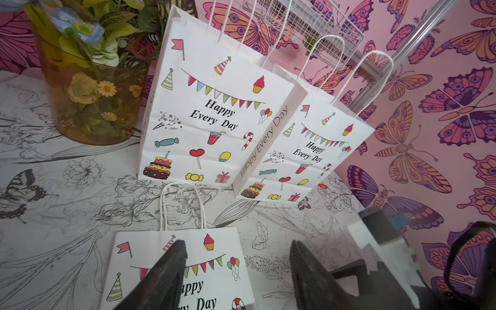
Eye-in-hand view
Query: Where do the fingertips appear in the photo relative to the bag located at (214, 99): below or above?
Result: below
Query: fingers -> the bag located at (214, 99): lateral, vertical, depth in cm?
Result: left: 4.1 cm, up: 3.2 cm, forward: 22.4 cm
